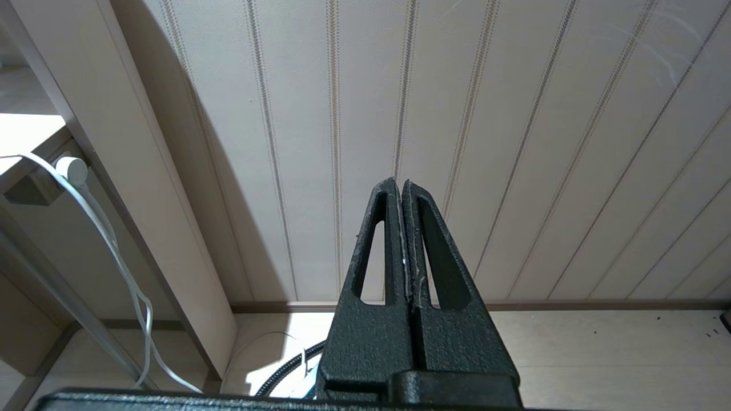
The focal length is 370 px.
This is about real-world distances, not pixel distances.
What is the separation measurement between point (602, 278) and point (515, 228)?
0.314m

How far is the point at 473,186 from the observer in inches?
29.76

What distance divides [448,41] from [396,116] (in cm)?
15.0

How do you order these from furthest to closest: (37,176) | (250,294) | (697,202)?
(250,294)
(697,202)
(37,176)

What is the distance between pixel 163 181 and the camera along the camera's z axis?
65.6 cm

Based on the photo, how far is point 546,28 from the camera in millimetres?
549

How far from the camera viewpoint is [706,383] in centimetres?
86.9

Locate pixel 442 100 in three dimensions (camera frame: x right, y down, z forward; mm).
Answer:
(130, -182, 635)

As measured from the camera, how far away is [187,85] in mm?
635

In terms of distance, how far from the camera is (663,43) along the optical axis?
0.555 m

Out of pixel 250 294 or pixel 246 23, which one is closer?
pixel 246 23

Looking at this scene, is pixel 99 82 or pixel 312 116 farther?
pixel 312 116

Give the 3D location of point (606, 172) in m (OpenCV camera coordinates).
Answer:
(0.466, -0.068, 0.716)

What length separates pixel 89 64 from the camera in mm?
465

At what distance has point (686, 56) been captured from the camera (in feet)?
1.860

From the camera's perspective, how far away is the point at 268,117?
670 millimetres

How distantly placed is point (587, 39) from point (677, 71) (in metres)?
0.164

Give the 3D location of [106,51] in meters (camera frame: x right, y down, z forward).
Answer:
(-0.357, -0.213, 0.504)

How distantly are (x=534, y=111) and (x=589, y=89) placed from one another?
8.8 centimetres

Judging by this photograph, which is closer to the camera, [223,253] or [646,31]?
[646,31]

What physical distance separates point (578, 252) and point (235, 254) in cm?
83.8

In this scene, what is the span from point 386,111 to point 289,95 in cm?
17.2

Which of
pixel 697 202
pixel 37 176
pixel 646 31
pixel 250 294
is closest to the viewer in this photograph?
pixel 37 176
